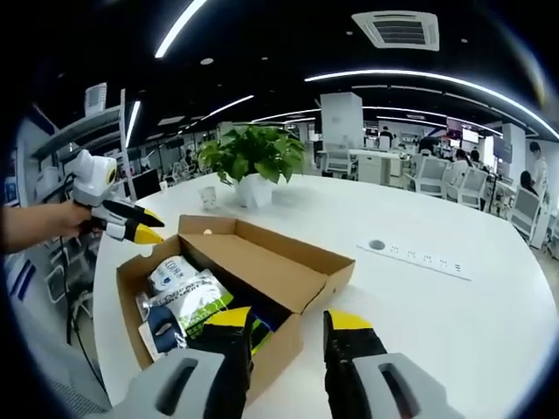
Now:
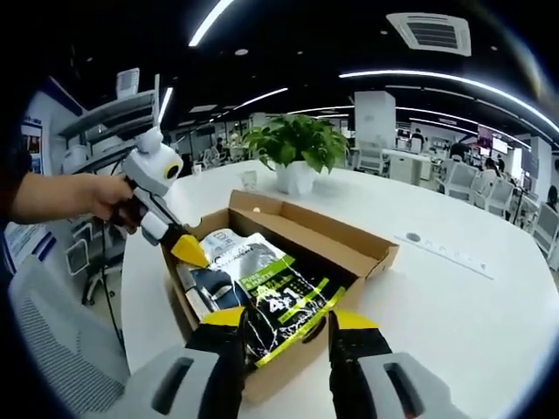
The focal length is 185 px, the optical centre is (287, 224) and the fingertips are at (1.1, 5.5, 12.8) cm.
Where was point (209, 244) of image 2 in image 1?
[159, 275]
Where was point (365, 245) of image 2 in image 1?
[318, 262]
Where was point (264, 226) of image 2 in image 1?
[208, 257]
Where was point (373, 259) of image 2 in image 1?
[324, 278]
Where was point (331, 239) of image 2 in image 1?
[283, 257]
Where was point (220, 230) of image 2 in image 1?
[171, 258]
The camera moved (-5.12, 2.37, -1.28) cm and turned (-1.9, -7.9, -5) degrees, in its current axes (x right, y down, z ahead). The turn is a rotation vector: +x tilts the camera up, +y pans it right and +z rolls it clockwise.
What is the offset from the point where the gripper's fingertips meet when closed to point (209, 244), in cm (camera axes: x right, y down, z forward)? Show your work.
Same point in image 1: (159, 275)
Lens distortion: too large to triangulate
Estimated depth: about 29.0 cm
Right of the camera: about -13.2 cm
Down from the camera: about 3.4 cm
Offset = (right, down, depth) - fingertips = (-13.2, 3.4, 29.0) - (1.1, 5.5, 12.8) = (-14.3, -2.1, 16.2) cm
Would the fingertips close on that exact spot? no
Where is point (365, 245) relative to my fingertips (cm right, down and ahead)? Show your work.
Same point in image 1: (318, 262)
Lens distortion: too large to triangulate
Estimated depth: about 31.3 cm
Right of the camera: about 14.1 cm
Down from the camera: about 3.9 cm
Offset = (right, down, depth) - fingertips = (14.1, 3.9, 31.3) - (1.1, 5.5, 12.8) = (13.0, -1.6, 18.5) cm
Would the fingertips close on that exact spot? no
